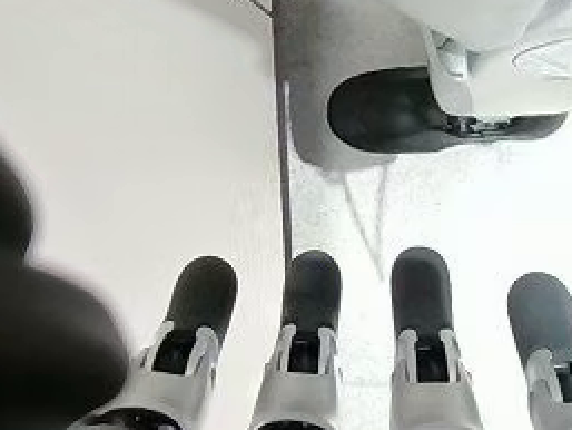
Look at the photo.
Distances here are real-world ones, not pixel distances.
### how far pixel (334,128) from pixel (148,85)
9.3 inches

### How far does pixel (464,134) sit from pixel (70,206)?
13.1 inches

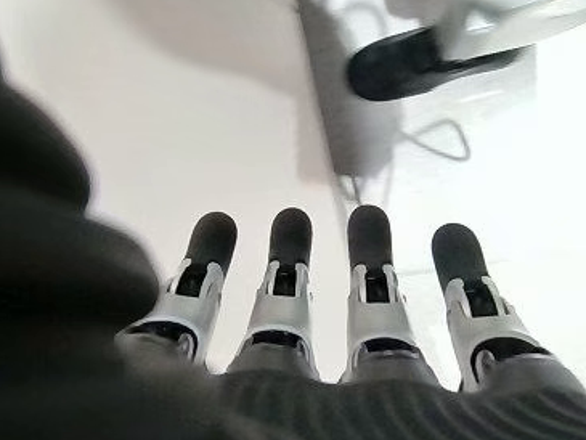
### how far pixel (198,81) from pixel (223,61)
1.7 inches

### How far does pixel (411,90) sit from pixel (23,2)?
15.8 inches

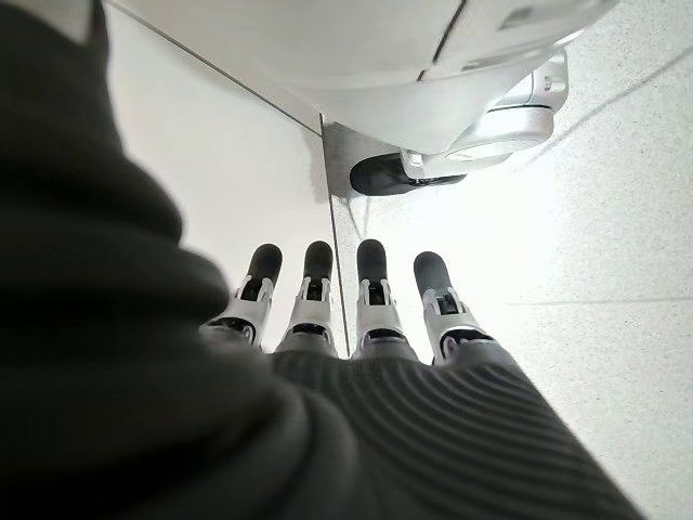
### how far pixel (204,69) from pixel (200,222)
4.5 inches

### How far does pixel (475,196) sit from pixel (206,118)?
16.6 inches

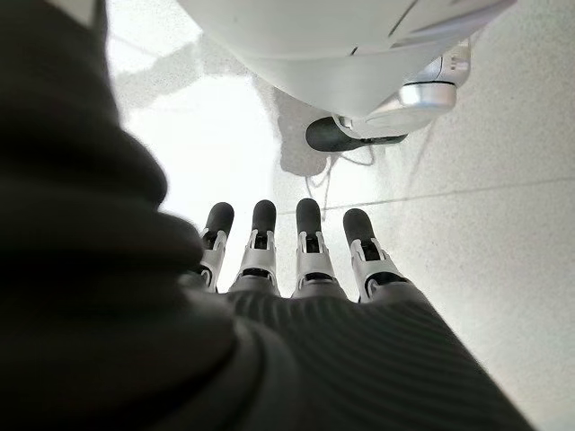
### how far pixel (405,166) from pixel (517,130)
8.3 inches

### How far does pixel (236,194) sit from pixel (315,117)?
9.1 inches

